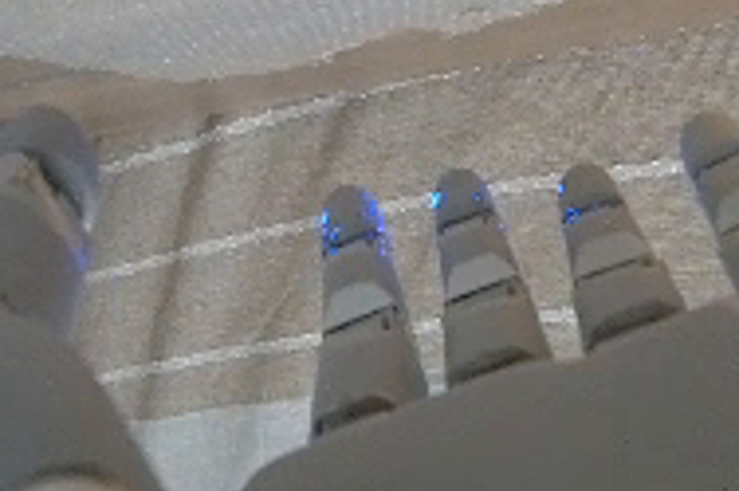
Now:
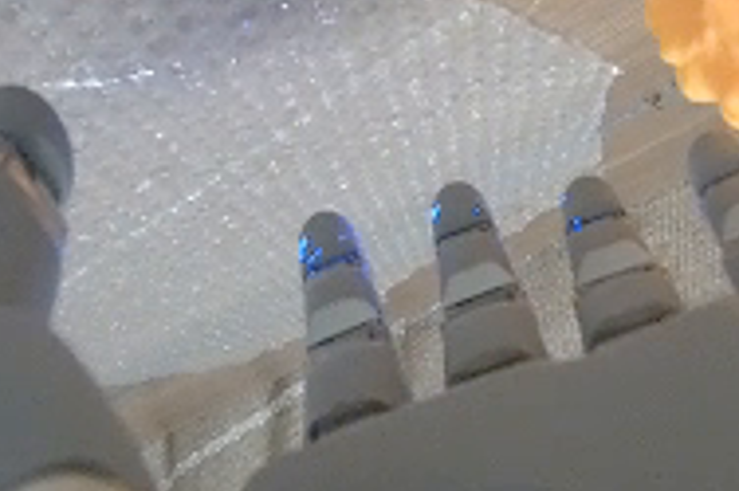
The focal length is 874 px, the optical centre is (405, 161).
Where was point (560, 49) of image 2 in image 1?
out of view
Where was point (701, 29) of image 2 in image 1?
out of view
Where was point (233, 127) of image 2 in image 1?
out of view
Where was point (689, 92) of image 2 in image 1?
out of view
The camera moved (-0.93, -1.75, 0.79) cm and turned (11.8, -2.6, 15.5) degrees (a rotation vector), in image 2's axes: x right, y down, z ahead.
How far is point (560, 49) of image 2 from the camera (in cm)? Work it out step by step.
Same point in image 1: out of view, so can't triangulate
Estimated depth ≈ 33.6 cm
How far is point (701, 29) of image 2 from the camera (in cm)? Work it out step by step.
Same point in image 1: out of view, so can't triangulate
Estimated depth ≈ 20.8 cm
